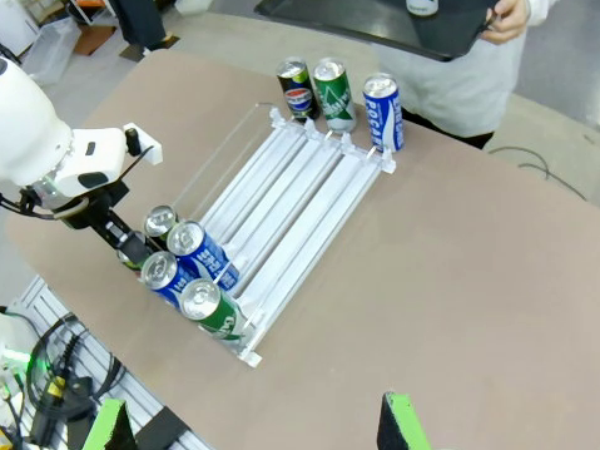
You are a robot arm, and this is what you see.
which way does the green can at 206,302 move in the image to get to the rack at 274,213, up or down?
up
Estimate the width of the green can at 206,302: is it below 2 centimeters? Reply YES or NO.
NO
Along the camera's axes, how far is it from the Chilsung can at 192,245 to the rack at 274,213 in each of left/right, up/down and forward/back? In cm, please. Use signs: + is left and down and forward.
-10.7, -5.5, 14.6
